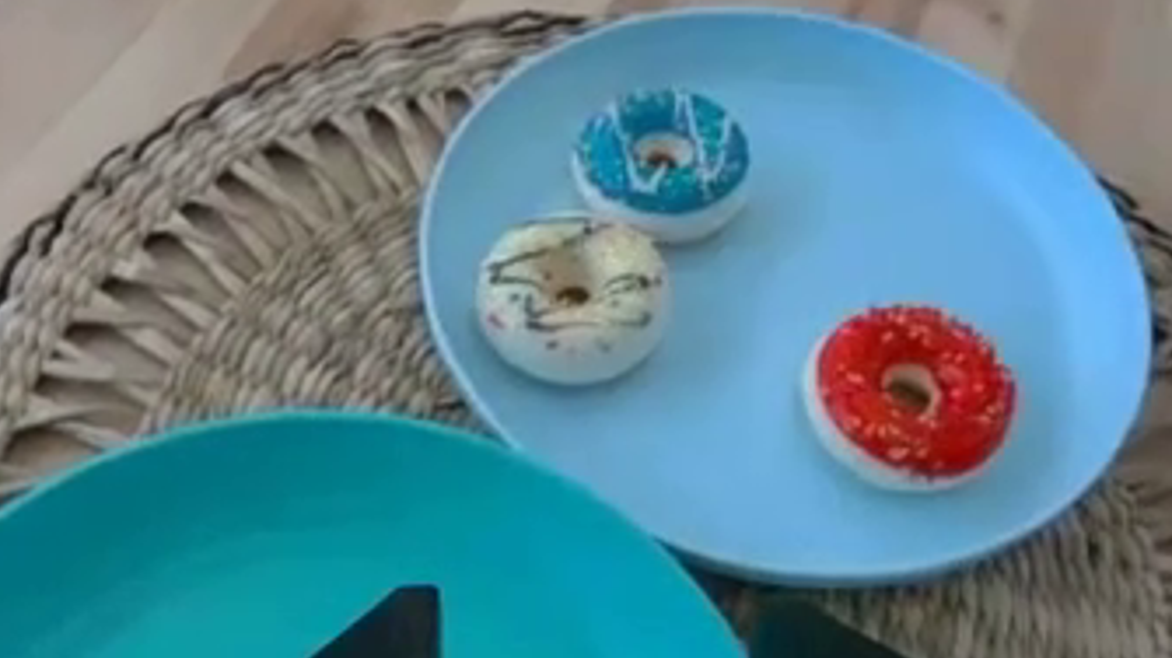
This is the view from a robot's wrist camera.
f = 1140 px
For the small red-frosted donut at (x=907, y=383) to get to the small pale sprinkled donut at (x=575, y=292), it must be dragged across the image to the left.
If the robot picked up the small pale sprinkled donut at (x=575, y=292), it would carry it to the light-blue plate at (x=925, y=204) by moving it to the right in the frame.
Along the image's vertical axis, the small red-frosted donut at (x=907, y=383) is displaced from the light-blue plate at (x=925, y=204) in this direction: down.
